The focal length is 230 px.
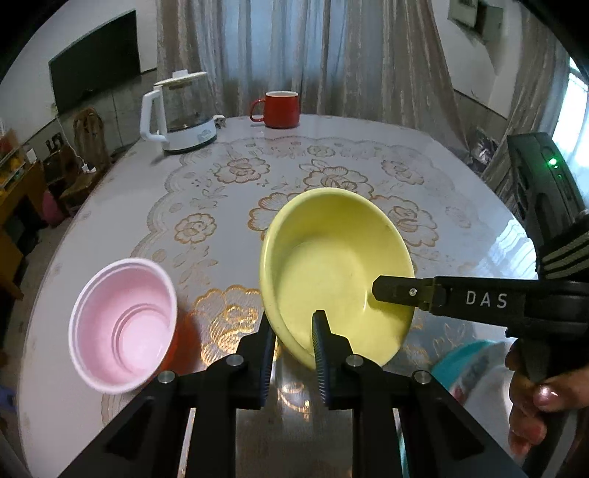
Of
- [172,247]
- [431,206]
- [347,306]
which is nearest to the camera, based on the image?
[347,306]

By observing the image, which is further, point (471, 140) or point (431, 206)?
point (471, 140)

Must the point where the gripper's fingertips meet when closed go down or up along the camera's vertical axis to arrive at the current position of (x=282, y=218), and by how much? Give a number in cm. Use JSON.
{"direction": "up", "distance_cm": 5.6}

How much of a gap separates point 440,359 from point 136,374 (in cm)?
28.1

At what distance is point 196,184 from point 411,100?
1.657 metres

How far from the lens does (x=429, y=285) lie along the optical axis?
10.6cm

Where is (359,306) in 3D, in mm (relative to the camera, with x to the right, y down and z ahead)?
(50, 38, 163)

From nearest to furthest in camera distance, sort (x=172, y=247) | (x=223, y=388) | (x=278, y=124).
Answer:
(x=223, y=388), (x=172, y=247), (x=278, y=124)

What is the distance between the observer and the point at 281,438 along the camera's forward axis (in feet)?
0.425

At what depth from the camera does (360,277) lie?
0.170 m

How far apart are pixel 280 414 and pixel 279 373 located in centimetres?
3.5

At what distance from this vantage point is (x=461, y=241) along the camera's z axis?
0.273 meters

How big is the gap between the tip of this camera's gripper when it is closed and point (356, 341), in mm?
54

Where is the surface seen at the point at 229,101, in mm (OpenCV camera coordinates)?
(-453, -1113, 1296)

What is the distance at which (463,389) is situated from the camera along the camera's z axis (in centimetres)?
11.8

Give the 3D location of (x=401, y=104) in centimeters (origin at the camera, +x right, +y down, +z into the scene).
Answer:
(77.4, -109.1, 121.5)

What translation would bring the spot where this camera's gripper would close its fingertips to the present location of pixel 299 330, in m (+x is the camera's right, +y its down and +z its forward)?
(0.004, 0.011, 0.005)

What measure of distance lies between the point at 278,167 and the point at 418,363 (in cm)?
34.2

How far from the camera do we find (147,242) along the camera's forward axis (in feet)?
0.799

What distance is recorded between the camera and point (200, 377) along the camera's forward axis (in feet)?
0.233

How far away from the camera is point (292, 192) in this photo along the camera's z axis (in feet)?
1.031

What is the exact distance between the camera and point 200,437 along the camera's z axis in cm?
4.2

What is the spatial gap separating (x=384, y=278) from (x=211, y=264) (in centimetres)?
16.9

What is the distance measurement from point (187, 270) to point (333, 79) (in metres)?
1.703

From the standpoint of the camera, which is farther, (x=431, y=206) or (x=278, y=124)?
(x=278, y=124)

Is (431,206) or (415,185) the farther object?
(415,185)

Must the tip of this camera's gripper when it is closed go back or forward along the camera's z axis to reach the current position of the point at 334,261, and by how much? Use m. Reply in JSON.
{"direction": "forward", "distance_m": 0.037}
